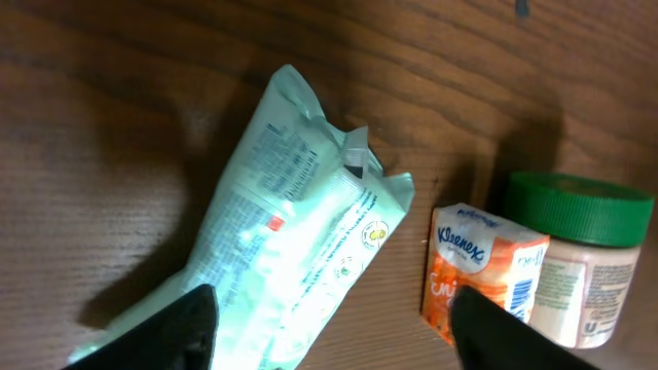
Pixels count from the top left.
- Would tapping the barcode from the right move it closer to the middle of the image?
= yes
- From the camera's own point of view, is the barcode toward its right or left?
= right
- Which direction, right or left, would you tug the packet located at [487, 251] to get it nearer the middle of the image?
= left
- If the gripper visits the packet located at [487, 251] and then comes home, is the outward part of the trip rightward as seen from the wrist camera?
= yes
